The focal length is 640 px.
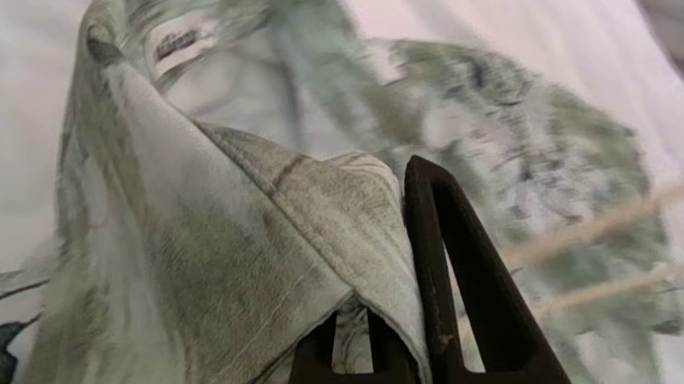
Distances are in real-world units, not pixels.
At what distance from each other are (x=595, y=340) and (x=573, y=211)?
0.260ft

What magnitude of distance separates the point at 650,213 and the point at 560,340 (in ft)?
0.47

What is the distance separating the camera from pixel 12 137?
272 mm

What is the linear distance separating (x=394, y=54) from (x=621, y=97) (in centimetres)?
21.0

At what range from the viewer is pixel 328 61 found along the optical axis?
342mm

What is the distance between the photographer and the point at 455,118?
1.258ft

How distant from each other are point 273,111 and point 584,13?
31.1 cm

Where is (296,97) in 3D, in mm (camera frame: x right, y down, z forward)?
(-24, -48, 333)

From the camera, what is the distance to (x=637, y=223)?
430mm

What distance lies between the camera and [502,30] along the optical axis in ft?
1.49

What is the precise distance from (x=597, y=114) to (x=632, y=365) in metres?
0.18

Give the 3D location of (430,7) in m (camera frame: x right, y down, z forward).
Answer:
(0.058, -0.121, 0.427)

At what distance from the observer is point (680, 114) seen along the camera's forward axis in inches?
20.64

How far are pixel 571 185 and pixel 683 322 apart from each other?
0.410 ft

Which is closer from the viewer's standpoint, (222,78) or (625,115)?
(222,78)

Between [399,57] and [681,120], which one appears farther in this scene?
[681,120]

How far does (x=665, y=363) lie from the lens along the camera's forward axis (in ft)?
1.34

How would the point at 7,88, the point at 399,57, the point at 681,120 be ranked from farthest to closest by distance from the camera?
1. the point at 681,120
2. the point at 399,57
3. the point at 7,88

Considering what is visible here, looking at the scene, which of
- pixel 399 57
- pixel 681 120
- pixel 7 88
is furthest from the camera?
pixel 681 120

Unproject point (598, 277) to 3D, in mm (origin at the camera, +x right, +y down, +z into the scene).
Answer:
(157, 53, 391)

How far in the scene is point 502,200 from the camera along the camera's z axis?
1.219ft

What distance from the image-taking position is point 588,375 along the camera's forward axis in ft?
1.17

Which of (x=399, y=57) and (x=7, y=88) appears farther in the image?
(x=399, y=57)
